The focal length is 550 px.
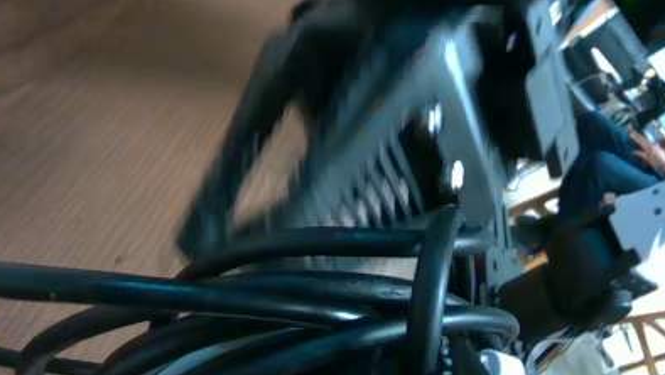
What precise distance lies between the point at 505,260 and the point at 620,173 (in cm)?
137.9

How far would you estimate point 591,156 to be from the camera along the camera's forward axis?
1823 millimetres

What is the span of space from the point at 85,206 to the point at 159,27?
0.182 m

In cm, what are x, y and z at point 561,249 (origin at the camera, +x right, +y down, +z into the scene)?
(19.7, 5.4, 45.1)

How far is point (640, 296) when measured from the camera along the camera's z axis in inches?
16.64

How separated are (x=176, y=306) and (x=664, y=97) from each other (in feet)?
9.037

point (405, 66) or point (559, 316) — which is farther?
point (559, 316)

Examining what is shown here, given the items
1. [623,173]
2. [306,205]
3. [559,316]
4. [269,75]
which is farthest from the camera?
[623,173]

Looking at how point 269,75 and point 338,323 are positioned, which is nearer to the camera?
point 338,323

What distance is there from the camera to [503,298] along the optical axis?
0.502 meters

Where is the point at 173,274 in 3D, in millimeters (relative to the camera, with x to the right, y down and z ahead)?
(-90, 50, 334)

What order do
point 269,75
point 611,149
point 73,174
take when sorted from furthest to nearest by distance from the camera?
point 611,149
point 73,174
point 269,75

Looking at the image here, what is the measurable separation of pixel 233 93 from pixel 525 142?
339 millimetres

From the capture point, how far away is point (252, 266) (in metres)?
0.101

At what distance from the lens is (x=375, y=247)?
99 millimetres

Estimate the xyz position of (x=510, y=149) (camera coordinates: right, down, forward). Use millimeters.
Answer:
(55, -12, 163)

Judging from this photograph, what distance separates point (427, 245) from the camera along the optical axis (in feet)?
0.294

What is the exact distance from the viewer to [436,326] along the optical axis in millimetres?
83

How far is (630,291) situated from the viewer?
1.379 ft

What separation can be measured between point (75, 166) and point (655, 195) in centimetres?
40.9

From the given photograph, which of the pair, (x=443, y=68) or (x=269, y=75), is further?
(x=269, y=75)

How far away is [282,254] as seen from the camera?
3.90 inches

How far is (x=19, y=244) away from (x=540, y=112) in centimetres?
25.4
